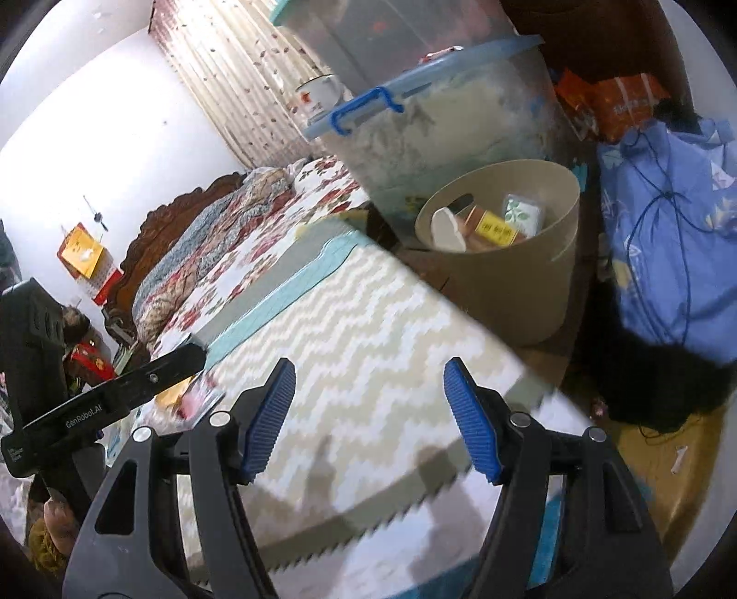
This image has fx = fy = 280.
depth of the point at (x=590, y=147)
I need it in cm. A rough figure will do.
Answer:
58 centimeters
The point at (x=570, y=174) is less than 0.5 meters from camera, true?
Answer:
yes
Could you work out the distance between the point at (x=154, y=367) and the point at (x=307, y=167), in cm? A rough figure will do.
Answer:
166 centimeters
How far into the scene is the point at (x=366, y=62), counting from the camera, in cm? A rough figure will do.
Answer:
40 centimeters
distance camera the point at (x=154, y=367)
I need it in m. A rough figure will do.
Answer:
0.12 meters
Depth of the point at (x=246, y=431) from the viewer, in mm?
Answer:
73 millimeters
